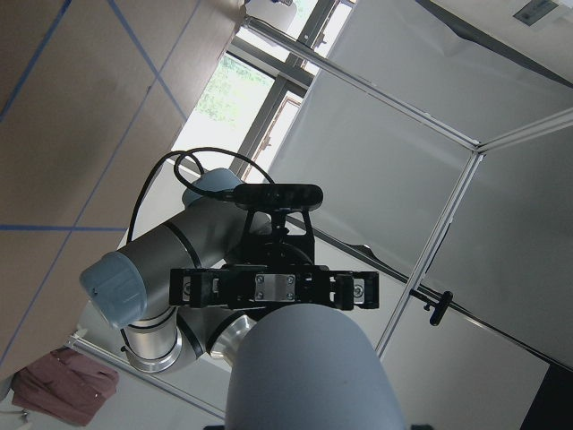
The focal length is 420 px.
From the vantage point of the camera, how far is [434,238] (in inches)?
52.52

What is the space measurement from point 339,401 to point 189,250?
1.103ft

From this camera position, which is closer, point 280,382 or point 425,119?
point 280,382

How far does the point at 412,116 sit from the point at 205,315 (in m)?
1.055

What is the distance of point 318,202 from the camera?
40.6 cm

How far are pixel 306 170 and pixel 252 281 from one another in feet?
5.326

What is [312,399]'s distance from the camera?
5.27 inches

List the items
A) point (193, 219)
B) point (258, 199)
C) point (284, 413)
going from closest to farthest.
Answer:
point (284, 413) → point (258, 199) → point (193, 219)

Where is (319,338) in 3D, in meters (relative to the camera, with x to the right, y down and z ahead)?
(0.013, 0.047, 0.161)

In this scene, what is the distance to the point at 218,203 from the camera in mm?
493

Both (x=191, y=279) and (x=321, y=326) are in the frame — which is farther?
(x=191, y=279)

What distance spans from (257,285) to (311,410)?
0.461 ft

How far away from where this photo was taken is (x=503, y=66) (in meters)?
1.971

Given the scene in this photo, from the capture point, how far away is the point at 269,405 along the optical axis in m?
0.136

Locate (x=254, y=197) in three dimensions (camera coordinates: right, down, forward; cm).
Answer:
(-3.2, -1.9, 41.6)

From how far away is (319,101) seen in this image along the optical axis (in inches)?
72.68

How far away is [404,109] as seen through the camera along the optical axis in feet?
4.430

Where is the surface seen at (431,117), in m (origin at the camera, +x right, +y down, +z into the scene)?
(0.466, -0.318, 1.338)

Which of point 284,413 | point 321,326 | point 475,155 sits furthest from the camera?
point 475,155

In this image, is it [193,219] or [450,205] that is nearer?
[193,219]

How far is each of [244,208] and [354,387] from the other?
0.991ft

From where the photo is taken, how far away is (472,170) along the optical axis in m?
1.330

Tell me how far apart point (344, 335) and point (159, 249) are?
0.308 metres
